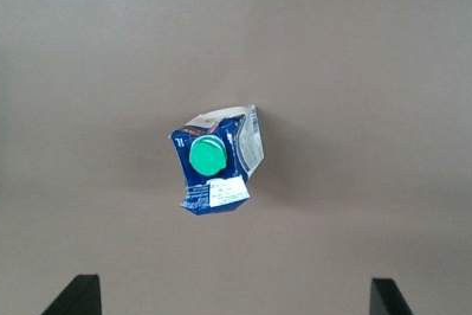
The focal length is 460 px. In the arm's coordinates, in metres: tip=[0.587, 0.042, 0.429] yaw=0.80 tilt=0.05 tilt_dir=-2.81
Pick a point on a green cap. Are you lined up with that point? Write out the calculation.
Green cap: at (208, 156)
Where the gripper would land: (275, 139)
Offset right in the image: about -0.054 m
Offset up in the image: about 0.008 m (measured parallel to the ground, though from here the point appears below the landing spot)
Image right, in the arm's axes = (cos(yaw), sin(yaw)) = (cos(0.80), sin(0.80)) = (0.697, 0.717)
Image up, in the arm's axes = (-sin(yaw), cos(yaw)) = (-0.717, 0.697)
Move = offset right * image right + offset up * image up = -0.054 * (0.697, 0.717) + 0.008 * (-0.717, 0.697) = (-0.043, -0.033) m
New position = tip + move = (0.587, 0.042) + (-0.043, -0.033) = (0.544, 0.009) m
Length of the move = sqrt((-0.043)^2 + (-0.033)^2) = 0.054 m
Lined up (within 0.02 m)? 0.054 >= 0.02, so no
